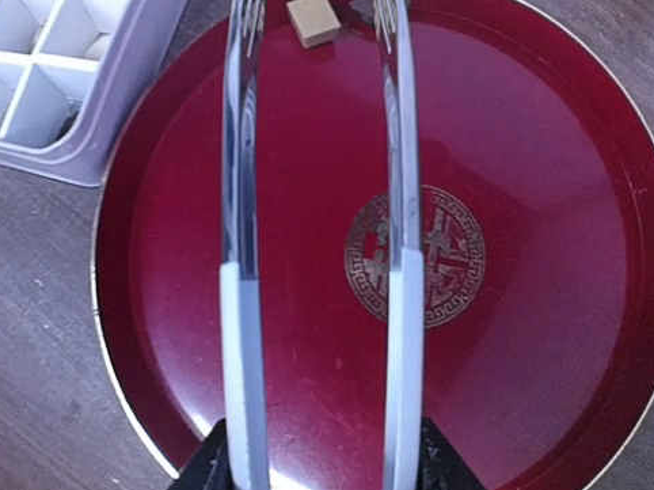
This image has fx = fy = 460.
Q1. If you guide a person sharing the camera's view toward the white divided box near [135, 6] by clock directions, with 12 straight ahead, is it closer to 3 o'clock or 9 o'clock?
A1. 9 o'clock

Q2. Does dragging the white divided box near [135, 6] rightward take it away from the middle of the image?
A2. No

